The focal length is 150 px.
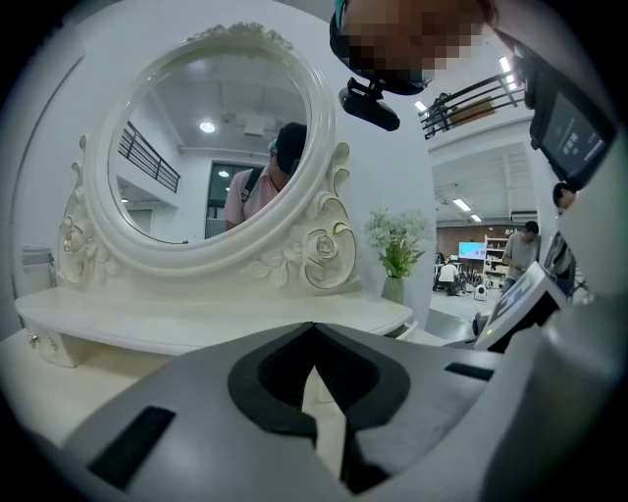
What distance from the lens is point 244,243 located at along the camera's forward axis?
214 millimetres

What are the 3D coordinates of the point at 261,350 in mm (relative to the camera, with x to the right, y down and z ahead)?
(-27, 53, 67)

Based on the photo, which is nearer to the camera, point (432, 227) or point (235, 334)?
point (235, 334)

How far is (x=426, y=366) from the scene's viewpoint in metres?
0.046

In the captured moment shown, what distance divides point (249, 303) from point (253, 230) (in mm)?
122

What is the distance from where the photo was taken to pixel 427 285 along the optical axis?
57.1cm

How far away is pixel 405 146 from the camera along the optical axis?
0.459 metres

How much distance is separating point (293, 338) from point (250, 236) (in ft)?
0.574

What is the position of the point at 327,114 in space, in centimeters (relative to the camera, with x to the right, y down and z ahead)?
(3.1, -30.4, 25.9)

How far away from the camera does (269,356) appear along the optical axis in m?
0.062

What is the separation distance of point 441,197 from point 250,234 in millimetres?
5152

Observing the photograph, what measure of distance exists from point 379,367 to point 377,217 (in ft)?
0.908

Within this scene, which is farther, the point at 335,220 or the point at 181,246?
the point at 335,220

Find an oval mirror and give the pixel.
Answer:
(211, 161)

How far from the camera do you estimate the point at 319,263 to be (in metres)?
0.257

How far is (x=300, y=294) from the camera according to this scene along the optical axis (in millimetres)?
268

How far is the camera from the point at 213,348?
6.2 cm

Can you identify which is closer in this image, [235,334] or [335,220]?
[235,334]
